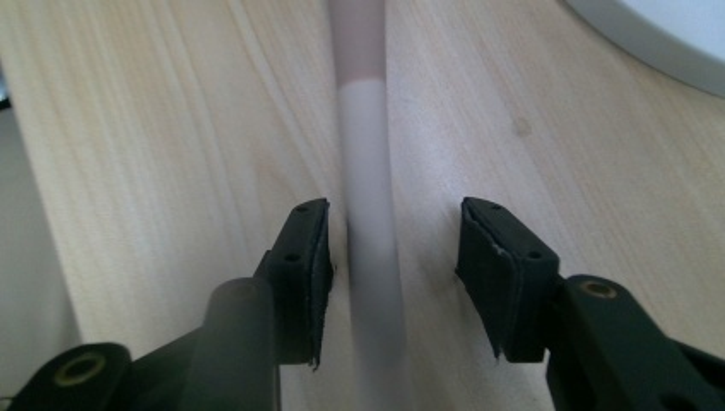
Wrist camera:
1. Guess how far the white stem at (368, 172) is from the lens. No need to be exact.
5 in
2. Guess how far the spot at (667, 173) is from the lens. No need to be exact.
4 in
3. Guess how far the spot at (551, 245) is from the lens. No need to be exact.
4 in
